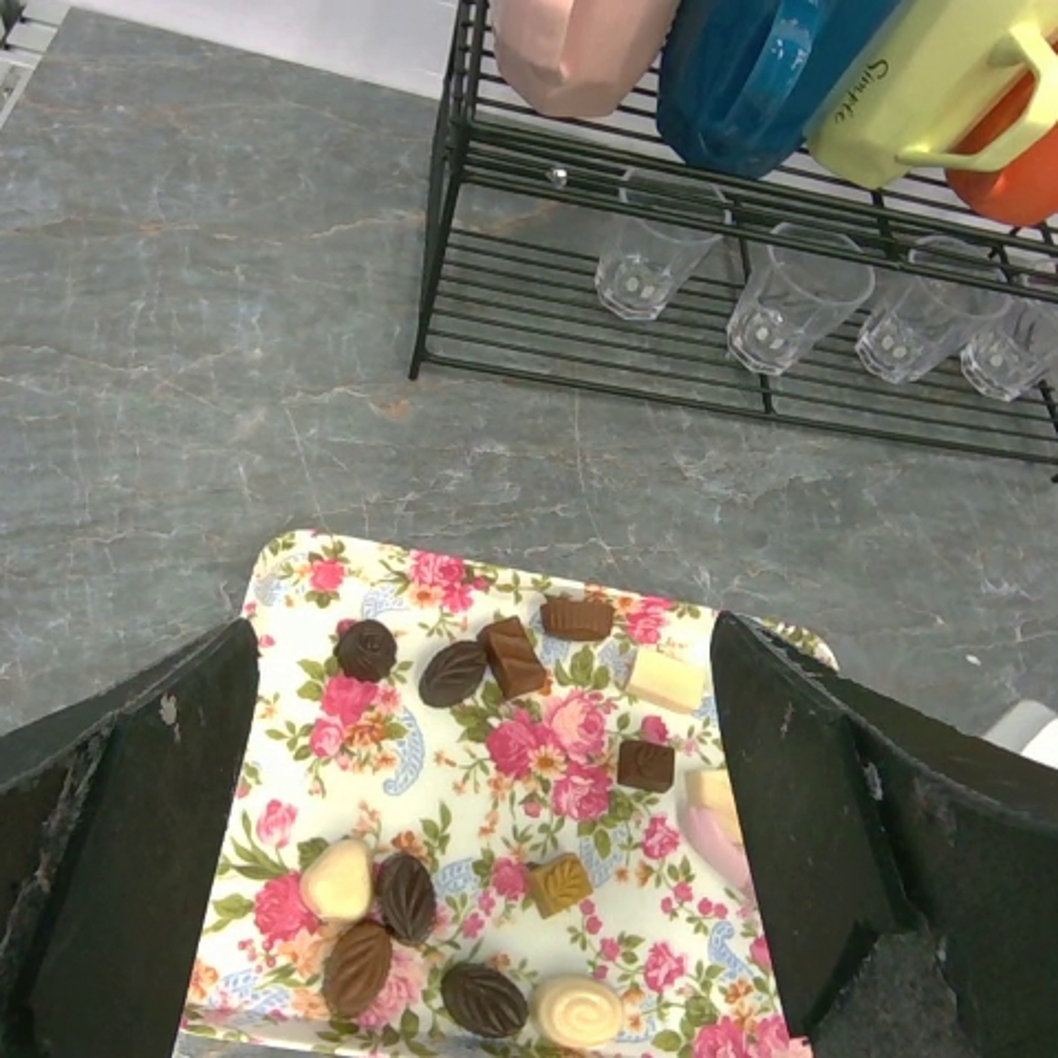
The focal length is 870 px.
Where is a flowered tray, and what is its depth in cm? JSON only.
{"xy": [488, 787], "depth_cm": 38.7}
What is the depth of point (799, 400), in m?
0.536
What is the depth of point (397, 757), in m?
0.385
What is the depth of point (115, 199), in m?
0.499
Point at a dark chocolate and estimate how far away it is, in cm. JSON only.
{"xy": [364, 651], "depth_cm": 39.6}
